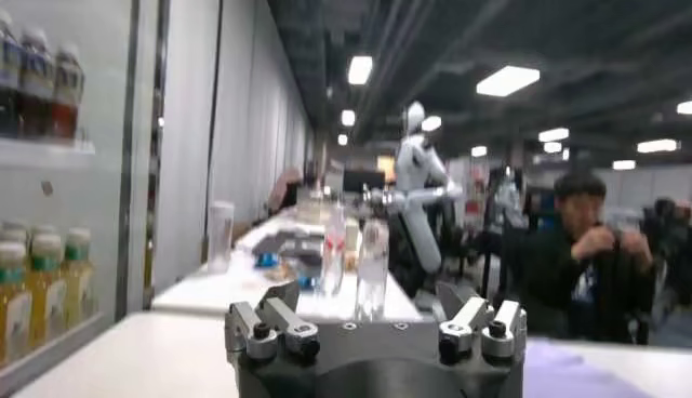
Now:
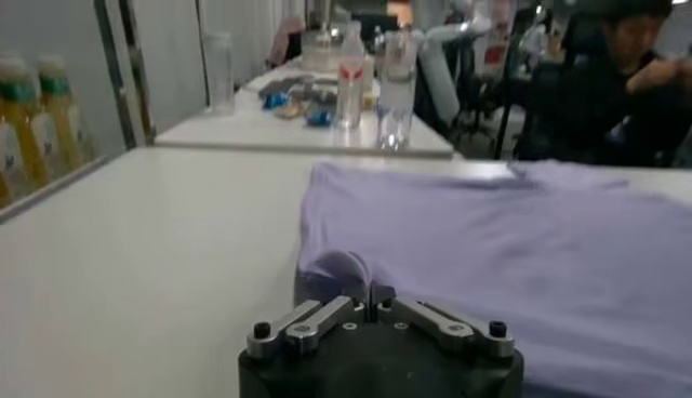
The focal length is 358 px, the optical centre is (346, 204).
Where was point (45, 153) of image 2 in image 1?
[50, 315]
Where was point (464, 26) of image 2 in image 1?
[440, 191]
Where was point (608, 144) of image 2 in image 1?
[577, 303]
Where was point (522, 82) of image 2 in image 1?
[497, 236]
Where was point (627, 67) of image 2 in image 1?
[577, 234]
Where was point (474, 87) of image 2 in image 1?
[456, 236]
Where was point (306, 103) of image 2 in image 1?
[294, 262]
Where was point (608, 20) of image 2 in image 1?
[557, 194]
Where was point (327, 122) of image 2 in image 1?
[311, 287]
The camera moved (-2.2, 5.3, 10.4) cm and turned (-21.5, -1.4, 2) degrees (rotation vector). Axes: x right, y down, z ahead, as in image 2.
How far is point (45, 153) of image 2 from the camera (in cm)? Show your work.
In image 1: (50, 315)
Lens distortion: small
With the camera's turn undone = (50, 315) rotated by (21.5, 1.4, -2) degrees = (79, 186)
Parallax in x = 79 - 45 = 34 px
Pixels from centre = 79 - 346 = -267 px
Depth = (focal length * move right - pixels from centre * move ahead) / parallax = (358 * (-2.2) - (-267) * 10.4) / 34 = (-787.6 - (-2776.8)) / 34 = 1989.2 / 34 = 58.5 cm
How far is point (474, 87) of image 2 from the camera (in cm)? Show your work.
In image 1: (456, 236)
Lens distortion: small
With the camera's turn undone = (456, 236) rotated by (21.5, 1.4, -2) degrees = (469, 94)
Parallax in y = 94 - 87 = 7 px, too small to triangulate
Depth by eye ~ 371.4 cm
